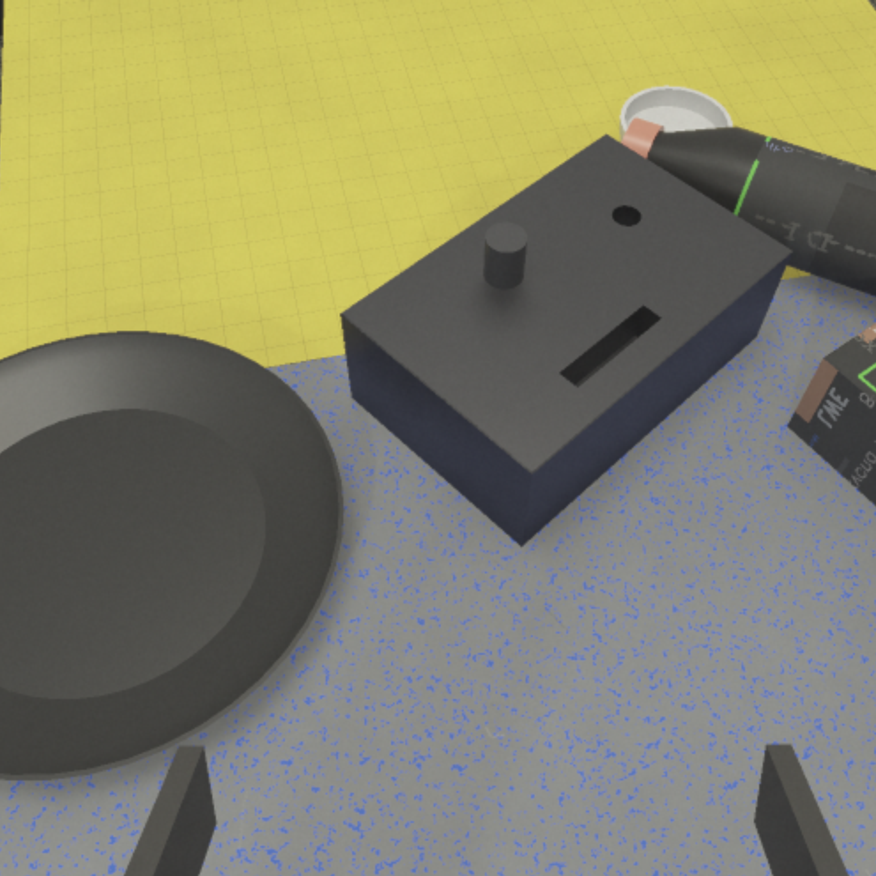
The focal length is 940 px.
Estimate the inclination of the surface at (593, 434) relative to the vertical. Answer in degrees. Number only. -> 1
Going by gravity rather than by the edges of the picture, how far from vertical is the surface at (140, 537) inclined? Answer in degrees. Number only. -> 90
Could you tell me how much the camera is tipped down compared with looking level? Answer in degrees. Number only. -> 55
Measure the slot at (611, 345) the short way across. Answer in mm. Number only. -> 9
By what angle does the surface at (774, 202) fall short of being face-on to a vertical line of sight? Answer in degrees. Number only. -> 54
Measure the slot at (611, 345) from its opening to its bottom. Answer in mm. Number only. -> 17
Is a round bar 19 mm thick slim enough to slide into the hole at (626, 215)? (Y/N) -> N.
